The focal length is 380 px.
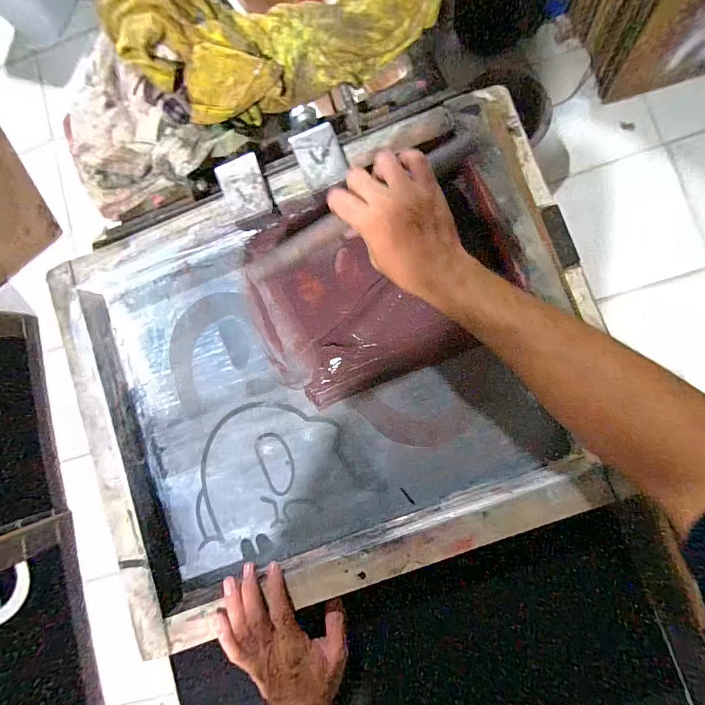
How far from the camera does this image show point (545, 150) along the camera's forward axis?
3.416 feet

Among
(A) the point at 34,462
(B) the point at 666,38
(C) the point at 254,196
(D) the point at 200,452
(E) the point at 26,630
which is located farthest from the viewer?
(A) the point at 34,462

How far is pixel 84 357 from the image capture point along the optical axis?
485mm

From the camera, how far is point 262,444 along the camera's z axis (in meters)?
0.479

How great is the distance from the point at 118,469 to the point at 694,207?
1.518 metres

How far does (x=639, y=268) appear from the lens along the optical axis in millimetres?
1094

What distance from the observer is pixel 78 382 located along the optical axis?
1.596 ft

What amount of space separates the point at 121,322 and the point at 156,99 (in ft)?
0.941

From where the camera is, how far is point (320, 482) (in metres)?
0.467

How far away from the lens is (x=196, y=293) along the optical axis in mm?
506

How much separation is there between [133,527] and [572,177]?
4.350ft

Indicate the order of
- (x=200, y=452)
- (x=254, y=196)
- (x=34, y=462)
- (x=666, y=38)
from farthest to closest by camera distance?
(x=34, y=462) → (x=666, y=38) → (x=200, y=452) → (x=254, y=196)

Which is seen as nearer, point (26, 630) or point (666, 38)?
point (666, 38)

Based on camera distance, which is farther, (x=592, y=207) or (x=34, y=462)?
(x=34, y=462)

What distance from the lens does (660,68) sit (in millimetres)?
980

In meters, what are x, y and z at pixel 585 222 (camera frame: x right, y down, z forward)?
(0.713, -0.399, 1.110)

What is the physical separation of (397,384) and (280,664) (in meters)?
0.316

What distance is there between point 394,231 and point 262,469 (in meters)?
0.327

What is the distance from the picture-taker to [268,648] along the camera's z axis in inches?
16.30

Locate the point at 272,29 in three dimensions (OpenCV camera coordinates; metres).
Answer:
(-0.100, -0.405, 0.454)

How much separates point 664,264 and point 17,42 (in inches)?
91.58

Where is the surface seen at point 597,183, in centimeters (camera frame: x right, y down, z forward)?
(72.1, -50.0, 106.2)
